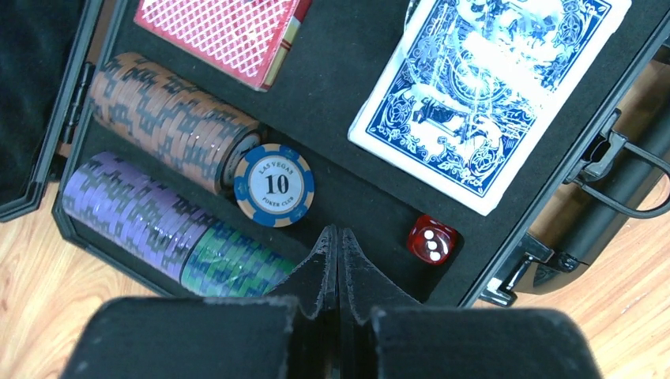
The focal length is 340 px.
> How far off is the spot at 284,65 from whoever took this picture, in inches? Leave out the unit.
5.7
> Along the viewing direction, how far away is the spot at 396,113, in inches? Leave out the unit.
5.3
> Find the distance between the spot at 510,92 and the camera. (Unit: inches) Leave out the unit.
4.9
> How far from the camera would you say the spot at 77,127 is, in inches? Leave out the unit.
6.6
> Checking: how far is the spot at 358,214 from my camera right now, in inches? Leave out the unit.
6.9
